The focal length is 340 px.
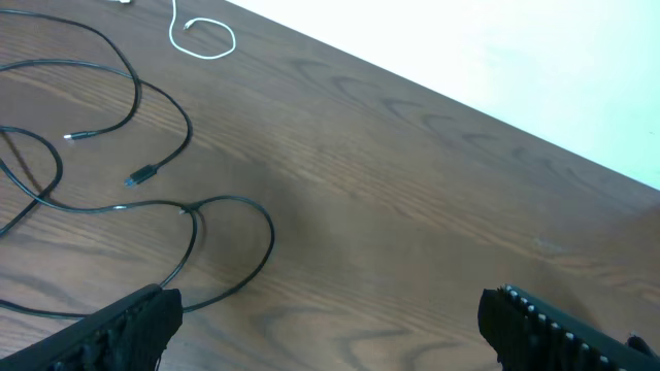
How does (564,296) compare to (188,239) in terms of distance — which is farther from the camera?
(564,296)

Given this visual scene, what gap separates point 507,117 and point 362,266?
555mm

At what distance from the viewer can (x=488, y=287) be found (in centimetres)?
55.6

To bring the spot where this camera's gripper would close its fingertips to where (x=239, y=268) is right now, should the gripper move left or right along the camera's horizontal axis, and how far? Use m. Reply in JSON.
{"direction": "left", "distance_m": 0.119}

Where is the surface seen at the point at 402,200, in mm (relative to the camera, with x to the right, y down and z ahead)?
(121, 25, 581)

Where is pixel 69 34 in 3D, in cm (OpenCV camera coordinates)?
(-40.5, -23.3, 51.1)

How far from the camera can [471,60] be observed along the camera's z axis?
69.3cm

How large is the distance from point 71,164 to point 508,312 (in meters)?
0.511

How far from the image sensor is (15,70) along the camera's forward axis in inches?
17.92

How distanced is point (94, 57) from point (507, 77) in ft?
2.515

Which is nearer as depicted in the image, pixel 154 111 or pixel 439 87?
pixel 154 111

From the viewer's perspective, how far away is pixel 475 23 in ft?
2.068

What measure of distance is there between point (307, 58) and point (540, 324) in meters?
0.671

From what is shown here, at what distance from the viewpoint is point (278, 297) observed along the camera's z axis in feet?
1.423

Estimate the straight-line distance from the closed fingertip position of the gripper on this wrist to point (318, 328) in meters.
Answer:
0.369

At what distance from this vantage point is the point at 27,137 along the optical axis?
1.375 feet

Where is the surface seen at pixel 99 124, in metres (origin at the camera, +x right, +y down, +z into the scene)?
(-0.323, -0.086, 0.460)

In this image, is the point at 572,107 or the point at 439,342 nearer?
the point at 439,342

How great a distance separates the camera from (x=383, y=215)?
0.551m

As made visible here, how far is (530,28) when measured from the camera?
622mm

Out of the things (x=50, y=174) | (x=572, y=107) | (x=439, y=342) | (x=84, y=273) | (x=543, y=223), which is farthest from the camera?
(x=572, y=107)

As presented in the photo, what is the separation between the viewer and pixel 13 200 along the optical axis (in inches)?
15.04

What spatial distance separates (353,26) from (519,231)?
0.521 m

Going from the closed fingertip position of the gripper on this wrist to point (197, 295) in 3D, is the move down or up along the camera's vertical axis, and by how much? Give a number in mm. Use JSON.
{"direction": "down", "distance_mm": 98}

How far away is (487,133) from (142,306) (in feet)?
2.634

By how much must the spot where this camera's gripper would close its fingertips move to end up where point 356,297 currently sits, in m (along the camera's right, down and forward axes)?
(0.034, 0.122, 0.374)

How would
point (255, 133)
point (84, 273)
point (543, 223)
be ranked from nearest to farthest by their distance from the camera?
1. point (84, 273)
2. point (255, 133)
3. point (543, 223)
